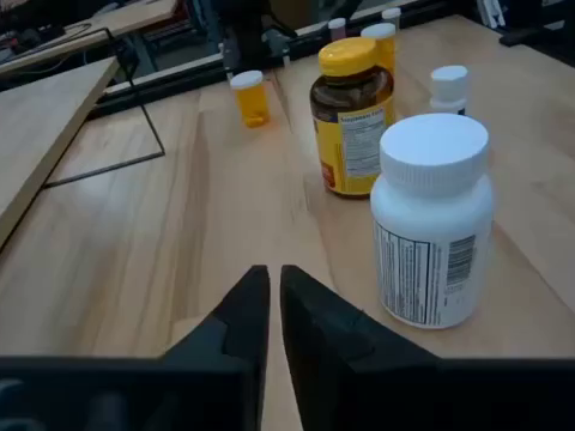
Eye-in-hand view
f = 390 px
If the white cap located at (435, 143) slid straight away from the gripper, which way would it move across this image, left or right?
right

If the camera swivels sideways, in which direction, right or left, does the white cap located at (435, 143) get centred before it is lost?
right

